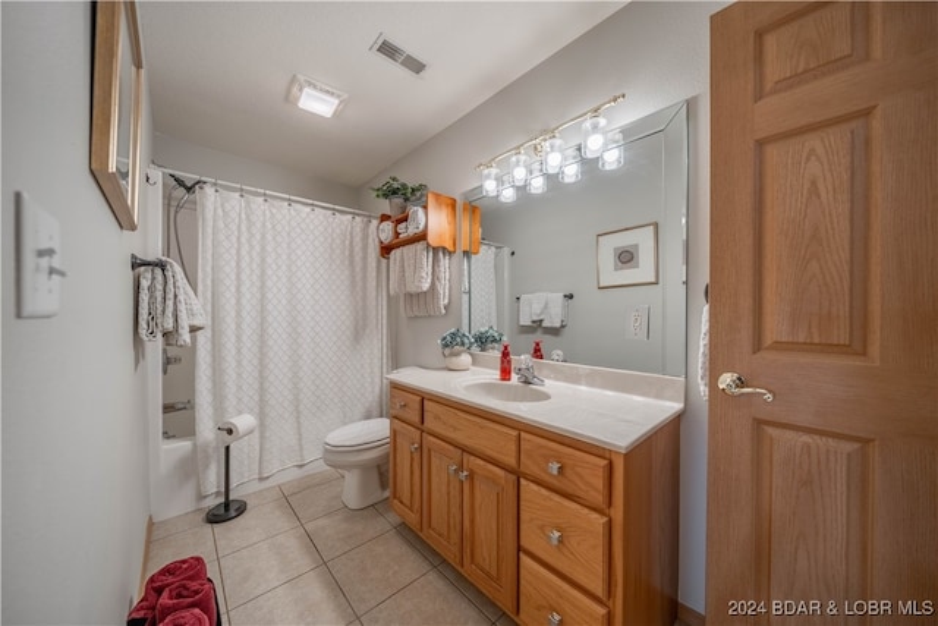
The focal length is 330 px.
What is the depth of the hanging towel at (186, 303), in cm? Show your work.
Edges: (177, 263), (177, 346)
Physical size ~ 32.8 cm
Size in pixels = 346 - 263 = 83 px
Distance = focal length * physical size / size in pixels = 330 * 32.8 / 83 = 130.4 cm
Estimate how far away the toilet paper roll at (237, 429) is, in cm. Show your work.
Edges: (218, 437), (255, 417)
Physical size ~ 23.9 cm
Size in pixels = sqrt((255 - 218)**2 + (437 - 417)**2) = 42 px
Distance = focal length * physical size / size in pixels = 330 * 23.9 / 42 = 187.8 cm
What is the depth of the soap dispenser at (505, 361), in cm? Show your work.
Edges: (505, 342), (505, 381)
Physical size ~ 20.3 cm
Size in pixels = 381 - 342 = 39 px
Distance = focal length * physical size / size in pixels = 330 * 20.3 / 39 = 171.8 cm
